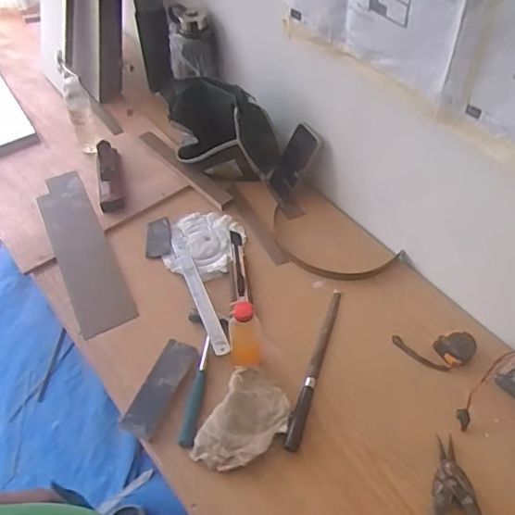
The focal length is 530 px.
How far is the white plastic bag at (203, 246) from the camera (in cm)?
111.6
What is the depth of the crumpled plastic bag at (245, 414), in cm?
85.7
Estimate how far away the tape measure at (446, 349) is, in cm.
92.8
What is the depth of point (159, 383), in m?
0.896
